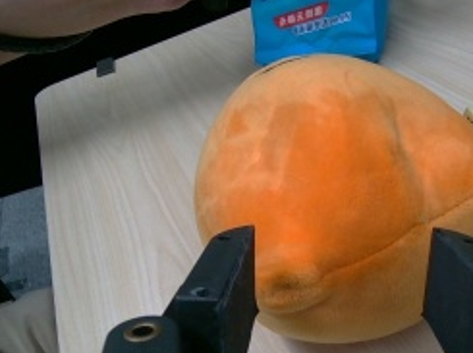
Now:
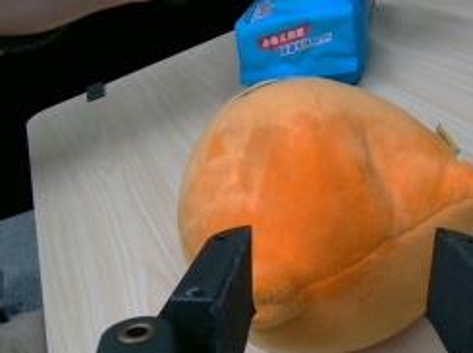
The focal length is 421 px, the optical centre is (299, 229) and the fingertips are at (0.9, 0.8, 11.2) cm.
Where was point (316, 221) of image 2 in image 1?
[344, 204]
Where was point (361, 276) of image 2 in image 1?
[388, 263]
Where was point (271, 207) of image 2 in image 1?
[296, 188]
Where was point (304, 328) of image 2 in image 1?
[325, 315]
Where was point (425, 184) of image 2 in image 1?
[457, 169]
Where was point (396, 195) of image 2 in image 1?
[427, 180]
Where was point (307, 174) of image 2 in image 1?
[336, 154]
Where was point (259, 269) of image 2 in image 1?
[283, 251]
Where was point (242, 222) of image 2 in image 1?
[262, 206]
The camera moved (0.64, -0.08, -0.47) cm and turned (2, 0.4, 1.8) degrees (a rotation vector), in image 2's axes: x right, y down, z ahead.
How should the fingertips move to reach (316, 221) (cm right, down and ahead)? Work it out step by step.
In image 1: (344, 204)
Lens distortion: small
Corrected for the turn = (344, 204) rotated by (-2, -0.4, -1.8) degrees = (340, 217)
Parallax in x = 340 - 316 = 24 px
Pixels from centre = 340 - 299 = 41 px
Depth = (focal length · move right - pixels from centre · move ahead) / parallax = (421 · 0.64 - 41 · (-0.47)) / 24 = (269.44 - (-19.27)) / 24 = 288.71 / 24 = 12.0 cm
Right of the camera = (x - centre x) · depth / focal length = (316 - 299) · 12.0 / 421 = 0.5 cm
Down from the camera = (y - centre y) · depth / focal length = (221 - 229) · 12.0 / 421 = -0.2 cm
From the fingertips = (right, down, depth) - fingertips = (0.5, -0.2, 12.0) - (0.9, 0.8, 11.2) = (-0.4, -1.0, 0.8) cm
Between the fingers? maybe
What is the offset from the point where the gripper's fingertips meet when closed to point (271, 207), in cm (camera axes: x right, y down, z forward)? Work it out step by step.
In image 1: (296, 188)
Lens distortion: small
Corrected for the turn = (296, 188) rotated by (-2, -0.4, -1.8) degrees = (292, 203)
Parallax in x = 292 - 271 = 21 px
Pixels from centre = 292 - 299 = -7 px
Depth = (focal length · move right - pixels from centre · move ahead) / parallax = (421 · 0.64 - (-7) · (-0.47)) / 21 = (269.44 - 3.29) / 21 = 266.15 / 21 = 12.7 cm
Right of the camera = (x - centre x) · depth / focal length = (271 - 299) · 12.7 / 421 = -0.8 cm
Down from the camera = (y - centre y) · depth / focal length = (207 - 229) · 12.7 / 421 = -0.7 cm
From the fingertips = (right, down, depth) - fingertips = (-0.8, -0.7, 12.7) - (0.9, 0.8, 11.2) = (-1.7, -1.5, 1.5) cm
Between the fingers? no
